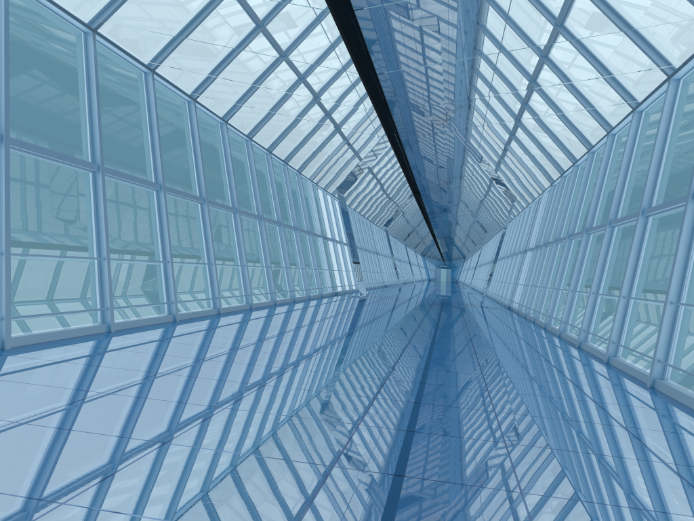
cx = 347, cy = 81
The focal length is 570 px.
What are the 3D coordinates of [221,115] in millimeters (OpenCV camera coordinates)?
(-3097, 845, 14212)

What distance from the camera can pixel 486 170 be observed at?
53.3 feet

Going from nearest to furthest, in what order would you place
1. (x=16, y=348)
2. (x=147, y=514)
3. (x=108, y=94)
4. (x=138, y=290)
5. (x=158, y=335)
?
(x=147, y=514), (x=16, y=348), (x=158, y=335), (x=138, y=290), (x=108, y=94)

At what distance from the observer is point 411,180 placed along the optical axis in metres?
17.3

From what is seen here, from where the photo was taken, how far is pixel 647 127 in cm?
2852

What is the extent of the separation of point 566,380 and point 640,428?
7.16 ft

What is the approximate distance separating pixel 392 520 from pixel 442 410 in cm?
237

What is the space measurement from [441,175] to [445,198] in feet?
17.0

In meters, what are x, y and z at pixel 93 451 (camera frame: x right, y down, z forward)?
(-1.39, 2.03, 3.15)

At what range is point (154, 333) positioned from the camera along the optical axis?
802 centimetres

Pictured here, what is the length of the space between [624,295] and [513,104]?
339 cm

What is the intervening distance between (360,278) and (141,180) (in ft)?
54.4

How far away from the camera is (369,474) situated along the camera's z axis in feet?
10.2

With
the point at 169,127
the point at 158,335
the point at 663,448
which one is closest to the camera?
the point at 663,448

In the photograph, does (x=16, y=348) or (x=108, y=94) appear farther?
(x=108, y=94)

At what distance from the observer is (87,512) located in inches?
95.1

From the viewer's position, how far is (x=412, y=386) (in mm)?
5630

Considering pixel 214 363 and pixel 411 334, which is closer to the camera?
pixel 214 363

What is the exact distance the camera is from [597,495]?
10.0ft

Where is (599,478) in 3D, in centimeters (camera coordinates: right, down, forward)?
(146, 230, 333)

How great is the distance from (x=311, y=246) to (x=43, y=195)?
89.5 ft

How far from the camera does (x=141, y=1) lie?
726 centimetres

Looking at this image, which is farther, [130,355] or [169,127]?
[169,127]
